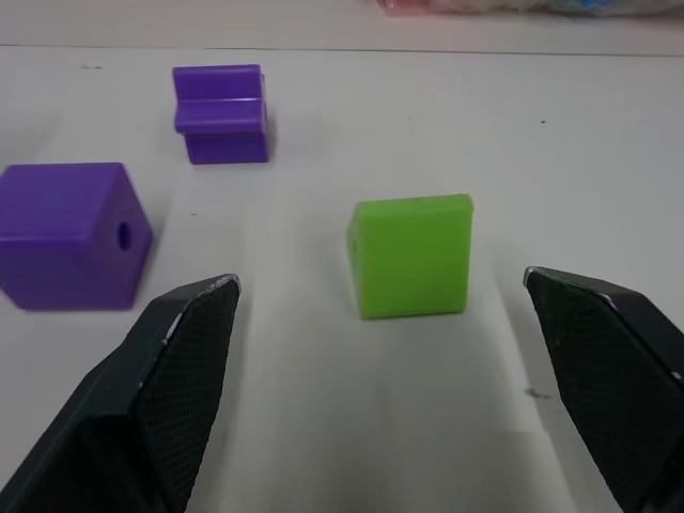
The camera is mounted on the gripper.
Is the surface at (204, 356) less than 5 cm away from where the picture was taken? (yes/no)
No
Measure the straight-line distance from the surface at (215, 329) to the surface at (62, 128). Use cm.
14.5
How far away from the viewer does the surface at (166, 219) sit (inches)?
5.5
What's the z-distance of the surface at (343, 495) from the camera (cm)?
8.5
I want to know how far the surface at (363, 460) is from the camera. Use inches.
3.6
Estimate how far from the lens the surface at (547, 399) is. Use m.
0.101
